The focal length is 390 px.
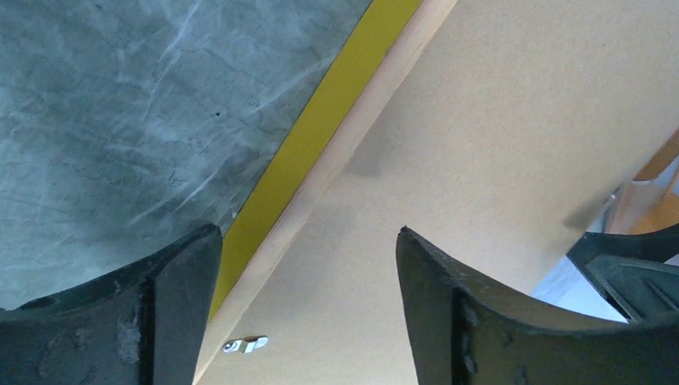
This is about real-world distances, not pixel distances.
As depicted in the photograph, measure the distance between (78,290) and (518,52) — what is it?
19.9 centimetres

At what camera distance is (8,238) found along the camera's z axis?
4.27 inches

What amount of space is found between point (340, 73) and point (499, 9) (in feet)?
0.258

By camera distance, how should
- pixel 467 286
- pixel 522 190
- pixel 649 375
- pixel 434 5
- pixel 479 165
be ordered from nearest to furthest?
pixel 649 375 → pixel 467 286 → pixel 434 5 → pixel 479 165 → pixel 522 190

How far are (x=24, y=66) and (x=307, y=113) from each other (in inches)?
3.31

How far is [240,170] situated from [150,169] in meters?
0.032

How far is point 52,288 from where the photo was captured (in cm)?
12.6

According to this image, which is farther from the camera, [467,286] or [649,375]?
[467,286]

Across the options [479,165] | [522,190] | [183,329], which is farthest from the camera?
[522,190]

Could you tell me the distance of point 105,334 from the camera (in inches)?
2.79

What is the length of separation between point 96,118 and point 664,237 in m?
0.435

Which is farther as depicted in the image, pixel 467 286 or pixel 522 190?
pixel 522 190

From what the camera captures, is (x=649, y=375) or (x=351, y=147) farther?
(x=351, y=147)

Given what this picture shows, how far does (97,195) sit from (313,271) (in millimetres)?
106

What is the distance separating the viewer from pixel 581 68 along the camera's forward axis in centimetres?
23.6

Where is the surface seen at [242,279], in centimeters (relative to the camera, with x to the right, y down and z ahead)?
(-4.0, 3.5, 15.8)

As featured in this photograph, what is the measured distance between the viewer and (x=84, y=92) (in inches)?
3.89

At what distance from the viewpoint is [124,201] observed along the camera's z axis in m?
0.123

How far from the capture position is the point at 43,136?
9.9 centimetres

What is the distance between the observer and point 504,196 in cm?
27.3

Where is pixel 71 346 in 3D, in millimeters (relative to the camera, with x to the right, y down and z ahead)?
(-43, 25, 61)

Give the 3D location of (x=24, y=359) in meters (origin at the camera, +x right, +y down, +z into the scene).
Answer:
(-0.043, 0.023, 0.052)

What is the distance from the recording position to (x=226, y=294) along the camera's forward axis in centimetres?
16.1
